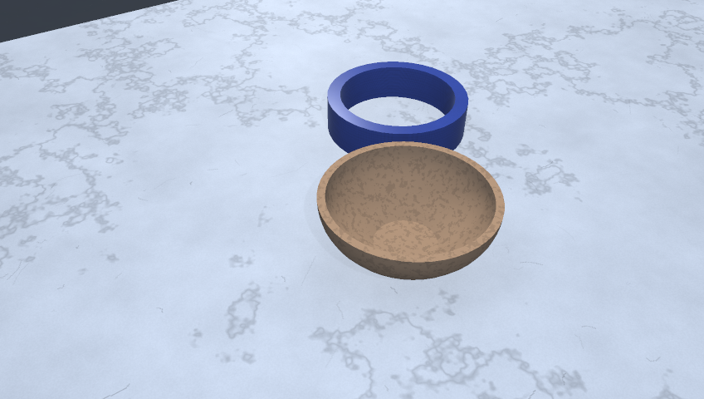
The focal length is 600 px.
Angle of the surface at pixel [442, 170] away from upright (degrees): 22
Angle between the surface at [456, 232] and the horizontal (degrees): 37
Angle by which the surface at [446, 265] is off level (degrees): 82
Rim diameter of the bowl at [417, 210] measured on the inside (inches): 3.3
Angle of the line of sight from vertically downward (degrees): 50
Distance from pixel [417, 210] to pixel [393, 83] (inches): 5.3
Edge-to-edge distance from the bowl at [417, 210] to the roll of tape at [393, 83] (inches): 1.0
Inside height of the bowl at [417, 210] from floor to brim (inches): 1.3
